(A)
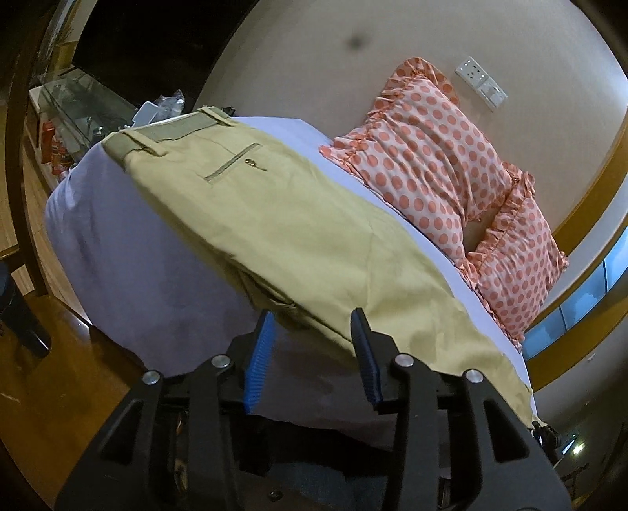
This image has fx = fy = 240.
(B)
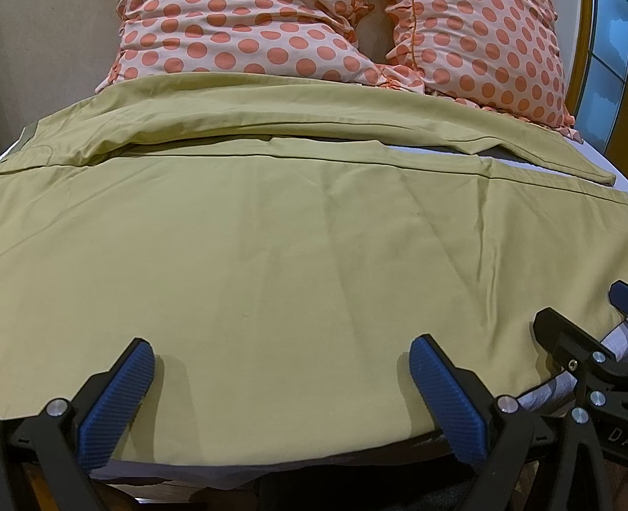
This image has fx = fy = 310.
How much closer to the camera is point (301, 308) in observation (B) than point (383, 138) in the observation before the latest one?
366 millimeters
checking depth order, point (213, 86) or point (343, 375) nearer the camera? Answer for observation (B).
Point (343, 375)
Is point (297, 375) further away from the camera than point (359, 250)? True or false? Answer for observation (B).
False
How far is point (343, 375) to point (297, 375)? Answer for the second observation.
17 millimeters
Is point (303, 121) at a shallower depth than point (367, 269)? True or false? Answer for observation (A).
False
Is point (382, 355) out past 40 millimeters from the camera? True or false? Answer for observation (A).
True
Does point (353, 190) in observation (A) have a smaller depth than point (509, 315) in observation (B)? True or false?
False
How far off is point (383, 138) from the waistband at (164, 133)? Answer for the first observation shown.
471 millimeters
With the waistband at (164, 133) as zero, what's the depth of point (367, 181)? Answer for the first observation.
324 millimeters
